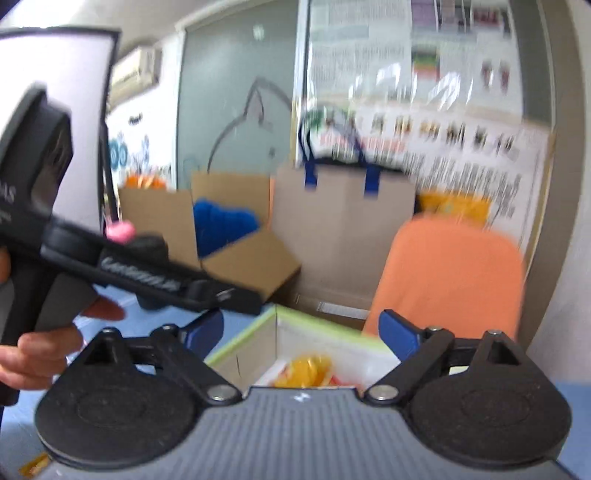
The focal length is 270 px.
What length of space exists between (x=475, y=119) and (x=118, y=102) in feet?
8.214

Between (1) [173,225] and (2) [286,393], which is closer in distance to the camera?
(2) [286,393]

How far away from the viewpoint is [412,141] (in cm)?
86.5

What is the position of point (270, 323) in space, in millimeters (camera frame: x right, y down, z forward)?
(-43, 94, 328)

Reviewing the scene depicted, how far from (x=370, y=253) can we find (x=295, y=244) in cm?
23.7

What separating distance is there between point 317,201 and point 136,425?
0.800 m

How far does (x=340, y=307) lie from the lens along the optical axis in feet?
2.657

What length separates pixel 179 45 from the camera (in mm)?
1269

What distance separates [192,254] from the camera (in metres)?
0.611

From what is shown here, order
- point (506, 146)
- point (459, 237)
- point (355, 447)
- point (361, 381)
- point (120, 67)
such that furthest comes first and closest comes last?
point (120, 67), point (506, 146), point (459, 237), point (361, 381), point (355, 447)

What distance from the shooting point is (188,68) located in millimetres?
1294

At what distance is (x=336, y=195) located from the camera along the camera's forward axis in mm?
792

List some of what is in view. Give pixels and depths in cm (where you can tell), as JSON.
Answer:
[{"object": "box", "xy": [240, 345], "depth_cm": 28.1}, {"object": "small yellow wrapper", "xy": [33, 465]}, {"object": "yellow packet", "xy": [307, 369]}]

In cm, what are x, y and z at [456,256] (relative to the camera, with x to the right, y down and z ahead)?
(35.1, 2.4, 57.5)

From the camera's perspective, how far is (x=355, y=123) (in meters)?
0.945

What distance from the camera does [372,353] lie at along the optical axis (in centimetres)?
29.0

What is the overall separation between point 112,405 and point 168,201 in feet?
2.087

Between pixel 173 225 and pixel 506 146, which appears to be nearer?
pixel 173 225
